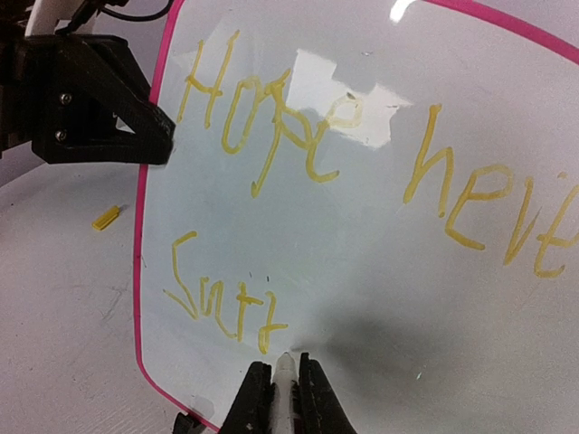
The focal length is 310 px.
**Question:** Give me the range from the camera to the point at x=411, y=106. Use centimeters.
**Answer:** 10.0cm.

**Question:** Is the point at x=334, y=128 further away from the camera than the point at x=17, y=287?
**Answer:** Nope.

**Question:** Camera distance of the point at x=225, y=68? Use centimeters.
**Answer:** 12.4cm.

**Question:** please estimate depth for the point at x=531, y=70
Use centimeters.
**Answer:** 7.7cm.

**Question:** Which is nearer to us in this shot, the point at x=296, y=390 or the point at x=201, y=85?
**Answer:** The point at x=296, y=390.

**Question:** Estimate the distance that separates the point at x=201, y=85 and the point at x=225, y=68. Use centimeters.
**Answer:** 1.5cm.

**Question:** Give an estimate of the distance between the point at x=296, y=390 and the point at x=334, y=128. Use centimeters.
**Answer:** 9.1cm.

